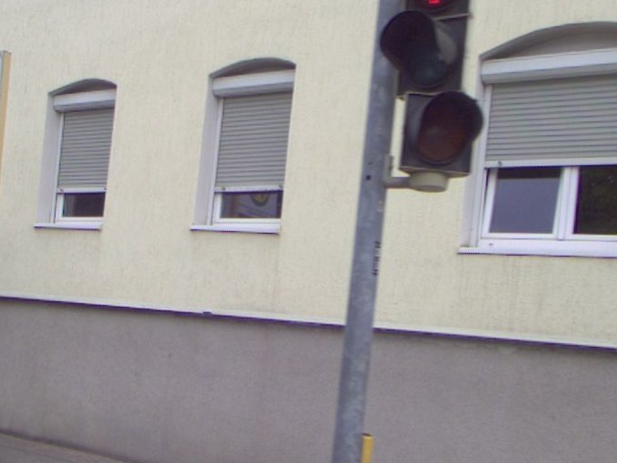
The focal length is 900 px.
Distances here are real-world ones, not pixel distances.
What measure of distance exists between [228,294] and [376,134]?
4716 millimetres

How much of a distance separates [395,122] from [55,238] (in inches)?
255

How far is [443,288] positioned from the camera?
22.8ft

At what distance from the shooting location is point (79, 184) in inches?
372

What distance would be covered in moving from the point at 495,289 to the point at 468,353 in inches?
19.1

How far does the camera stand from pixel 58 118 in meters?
9.67

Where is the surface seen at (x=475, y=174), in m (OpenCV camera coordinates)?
(0.59, -0.19, 3.33)

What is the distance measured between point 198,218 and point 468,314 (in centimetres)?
280

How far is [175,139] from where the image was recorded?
8.59m

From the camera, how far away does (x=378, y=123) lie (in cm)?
349

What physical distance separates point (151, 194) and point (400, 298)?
2.84m

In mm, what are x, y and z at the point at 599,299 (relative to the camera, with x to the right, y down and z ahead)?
(1988, 463, 6369)

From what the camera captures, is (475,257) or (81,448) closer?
(475,257)

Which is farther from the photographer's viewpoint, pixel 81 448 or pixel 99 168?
pixel 99 168

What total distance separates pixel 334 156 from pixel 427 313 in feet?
4.97

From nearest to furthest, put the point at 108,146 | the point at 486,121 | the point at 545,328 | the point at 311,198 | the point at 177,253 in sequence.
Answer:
the point at 486,121 → the point at 545,328 → the point at 311,198 → the point at 177,253 → the point at 108,146

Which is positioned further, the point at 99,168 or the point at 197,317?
the point at 99,168

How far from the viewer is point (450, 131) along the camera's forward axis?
11.3 ft

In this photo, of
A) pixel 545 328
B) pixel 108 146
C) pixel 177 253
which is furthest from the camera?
pixel 108 146

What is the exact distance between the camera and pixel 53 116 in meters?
9.63

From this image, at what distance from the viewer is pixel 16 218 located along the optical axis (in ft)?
31.5

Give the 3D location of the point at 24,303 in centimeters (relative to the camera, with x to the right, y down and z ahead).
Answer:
(-301, 72, 931)

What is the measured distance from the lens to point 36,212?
373 inches
